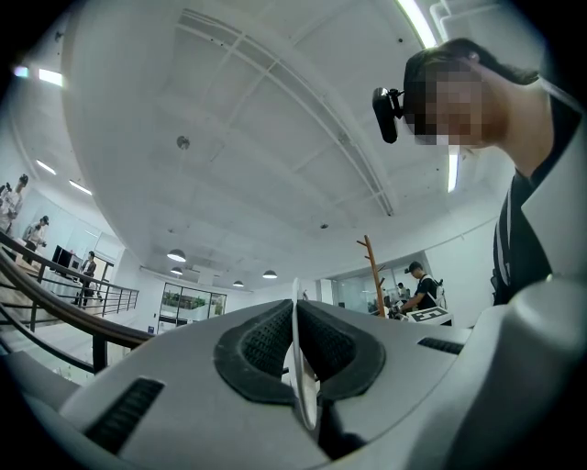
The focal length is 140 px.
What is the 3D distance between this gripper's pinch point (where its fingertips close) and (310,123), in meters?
2.572

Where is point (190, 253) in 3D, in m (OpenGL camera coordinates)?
(-4.565, -0.982, -5.255)

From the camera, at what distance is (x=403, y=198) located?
10.360 feet

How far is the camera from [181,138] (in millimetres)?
1259

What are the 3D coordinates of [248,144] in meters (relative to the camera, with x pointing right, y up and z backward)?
(-0.818, 1.562, -2.181)

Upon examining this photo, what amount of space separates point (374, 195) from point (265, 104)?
2.800 metres

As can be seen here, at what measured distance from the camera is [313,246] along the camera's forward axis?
209.77 inches

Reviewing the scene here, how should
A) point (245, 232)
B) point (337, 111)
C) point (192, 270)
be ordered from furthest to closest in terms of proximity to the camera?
point (192, 270) > point (245, 232) > point (337, 111)

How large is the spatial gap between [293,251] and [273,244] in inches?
38.64

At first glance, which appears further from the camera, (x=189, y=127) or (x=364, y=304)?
(x=364, y=304)

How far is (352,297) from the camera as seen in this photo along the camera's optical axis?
542.3cm

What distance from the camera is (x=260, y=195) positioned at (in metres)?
3.295

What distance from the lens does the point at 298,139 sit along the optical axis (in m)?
2.157

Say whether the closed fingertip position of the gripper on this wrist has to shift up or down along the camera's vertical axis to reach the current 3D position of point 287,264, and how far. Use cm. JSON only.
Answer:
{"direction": "down", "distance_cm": 140.8}

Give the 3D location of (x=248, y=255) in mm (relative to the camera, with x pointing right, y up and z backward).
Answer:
(-1928, -1016, -5643)

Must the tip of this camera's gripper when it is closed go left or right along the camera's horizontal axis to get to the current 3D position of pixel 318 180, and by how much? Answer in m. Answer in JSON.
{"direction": "right", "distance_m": 0.548}

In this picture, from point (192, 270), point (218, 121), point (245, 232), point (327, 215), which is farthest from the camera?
point (192, 270)

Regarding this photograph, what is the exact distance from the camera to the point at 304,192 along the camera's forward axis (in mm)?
3114

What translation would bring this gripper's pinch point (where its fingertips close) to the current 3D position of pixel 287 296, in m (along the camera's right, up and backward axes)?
(-0.275, -2.745, -5.485)

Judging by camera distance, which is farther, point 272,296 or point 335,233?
point 272,296

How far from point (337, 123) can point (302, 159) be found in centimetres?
101.3

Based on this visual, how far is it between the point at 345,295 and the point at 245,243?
15.779 feet

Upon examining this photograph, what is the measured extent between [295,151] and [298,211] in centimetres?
177.0

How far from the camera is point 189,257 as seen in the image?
5.503 metres

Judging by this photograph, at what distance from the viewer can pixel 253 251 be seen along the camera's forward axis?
5613 millimetres

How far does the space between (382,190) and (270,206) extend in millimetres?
2795
